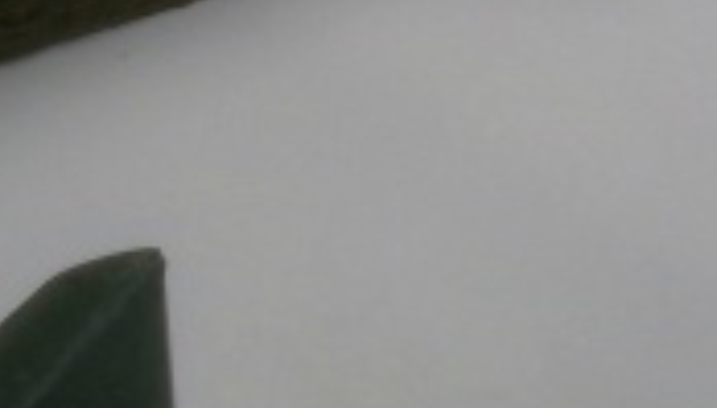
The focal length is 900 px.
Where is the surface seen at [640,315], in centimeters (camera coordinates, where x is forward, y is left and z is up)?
(26.6, -8.6, -3.4)

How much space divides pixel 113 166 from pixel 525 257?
0.494 ft

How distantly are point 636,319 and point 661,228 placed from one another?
1.81 inches

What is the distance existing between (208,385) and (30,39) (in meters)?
0.204

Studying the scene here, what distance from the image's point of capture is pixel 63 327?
0.263ft

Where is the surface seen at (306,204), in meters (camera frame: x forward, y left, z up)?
(0.311, 0.017, 0.000)

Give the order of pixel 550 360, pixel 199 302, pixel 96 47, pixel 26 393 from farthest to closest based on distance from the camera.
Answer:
1. pixel 96 47
2. pixel 199 302
3. pixel 550 360
4. pixel 26 393

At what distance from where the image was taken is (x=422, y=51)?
1.285ft

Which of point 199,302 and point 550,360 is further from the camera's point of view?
point 199,302

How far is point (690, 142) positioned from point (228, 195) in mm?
174

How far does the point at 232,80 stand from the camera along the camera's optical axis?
37.4 cm

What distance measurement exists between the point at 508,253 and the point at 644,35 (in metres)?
0.168

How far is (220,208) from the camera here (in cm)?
30.9

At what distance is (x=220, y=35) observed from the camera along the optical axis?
40.5 cm

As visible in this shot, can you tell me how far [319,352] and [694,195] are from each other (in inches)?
5.82

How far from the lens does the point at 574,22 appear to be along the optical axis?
41.1 cm

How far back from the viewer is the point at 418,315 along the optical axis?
0.268 metres

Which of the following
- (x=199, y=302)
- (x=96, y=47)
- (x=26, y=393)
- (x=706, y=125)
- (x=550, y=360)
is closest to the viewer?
(x=26, y=393)

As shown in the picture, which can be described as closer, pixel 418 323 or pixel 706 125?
pixel 418 323

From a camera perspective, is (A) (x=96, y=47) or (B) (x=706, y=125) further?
(A) (x=96, y=47)

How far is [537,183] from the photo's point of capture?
0.318 m

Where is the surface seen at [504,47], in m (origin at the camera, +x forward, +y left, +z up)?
(0.395, -0.065, 0.069)

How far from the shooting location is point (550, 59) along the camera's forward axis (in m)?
0.387
